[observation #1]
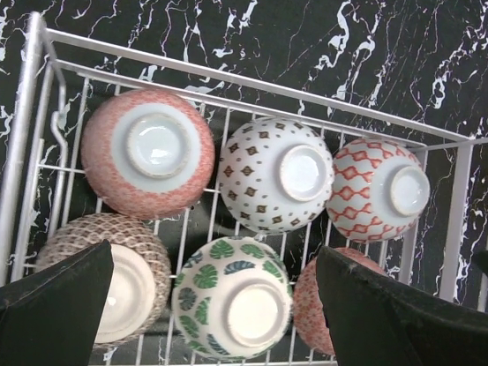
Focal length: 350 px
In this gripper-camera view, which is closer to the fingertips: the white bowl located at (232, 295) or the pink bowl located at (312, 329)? the white bowl
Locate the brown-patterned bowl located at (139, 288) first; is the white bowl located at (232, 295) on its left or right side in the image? right
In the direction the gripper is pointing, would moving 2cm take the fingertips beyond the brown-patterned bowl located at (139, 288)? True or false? false
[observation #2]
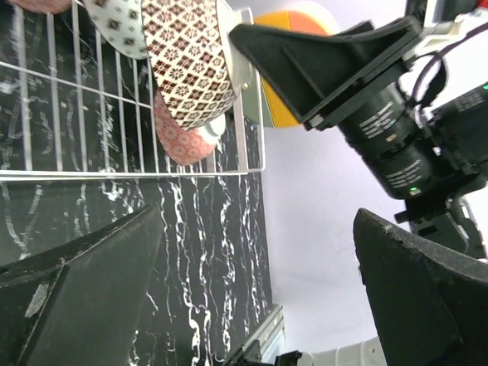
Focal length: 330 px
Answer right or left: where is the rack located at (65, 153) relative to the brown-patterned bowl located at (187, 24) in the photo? left
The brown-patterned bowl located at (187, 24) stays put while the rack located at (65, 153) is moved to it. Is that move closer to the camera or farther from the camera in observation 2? closer
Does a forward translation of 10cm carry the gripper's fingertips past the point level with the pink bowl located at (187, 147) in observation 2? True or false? false
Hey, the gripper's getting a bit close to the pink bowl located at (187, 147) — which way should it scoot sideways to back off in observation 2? right
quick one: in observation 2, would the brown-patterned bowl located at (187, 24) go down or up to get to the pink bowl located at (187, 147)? down
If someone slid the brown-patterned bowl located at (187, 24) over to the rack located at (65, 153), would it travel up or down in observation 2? down
